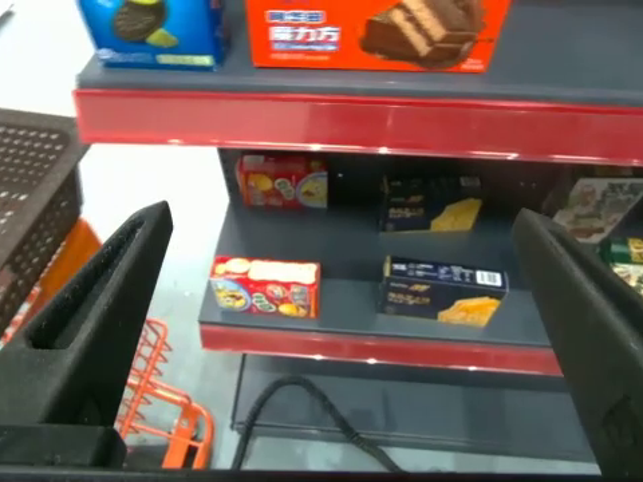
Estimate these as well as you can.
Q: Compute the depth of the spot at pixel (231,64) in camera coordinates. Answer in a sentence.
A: Measured from the camera, the spot at pixel (231,64) is 0.338m away.
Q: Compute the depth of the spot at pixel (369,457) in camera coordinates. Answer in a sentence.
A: Measured from the camera, the spot at pixel (369,457) is 1.100m away.
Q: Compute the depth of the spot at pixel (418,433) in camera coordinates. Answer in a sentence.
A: Measured from the camera, the spot at pixel (418,433) is 1.088m away.
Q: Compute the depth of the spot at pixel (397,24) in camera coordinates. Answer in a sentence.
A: Measured from the camera, the spot at pixel (397,24) is 0.303m away.
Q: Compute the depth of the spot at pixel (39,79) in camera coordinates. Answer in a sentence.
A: Measured from the camera, the spot at pixel (39,79) is 1.968m away.
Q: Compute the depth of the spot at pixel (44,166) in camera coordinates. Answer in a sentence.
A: Measured from the camera, the spot at pixel (44,166) is 0.438m away.
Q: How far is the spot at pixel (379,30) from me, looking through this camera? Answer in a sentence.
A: The camera is separated from the spot at pixel (379,30) by 0.306m.
